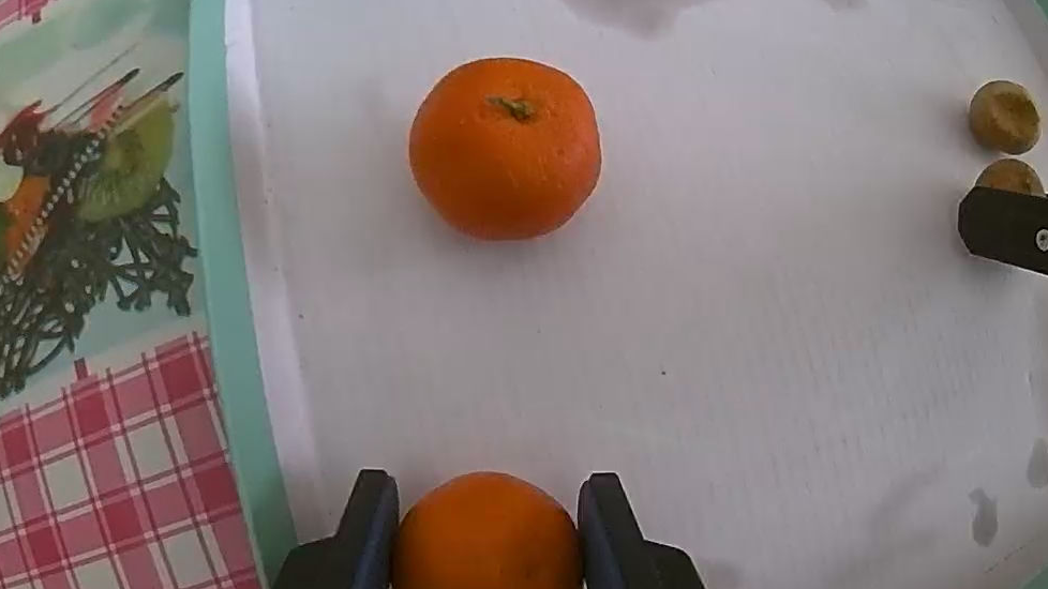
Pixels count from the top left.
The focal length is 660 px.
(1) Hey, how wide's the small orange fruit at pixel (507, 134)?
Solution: around 3.7 cm
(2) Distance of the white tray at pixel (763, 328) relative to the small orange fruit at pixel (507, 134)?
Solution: around 7.7 cm
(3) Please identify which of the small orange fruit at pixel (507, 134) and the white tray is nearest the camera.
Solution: the small orange fruit
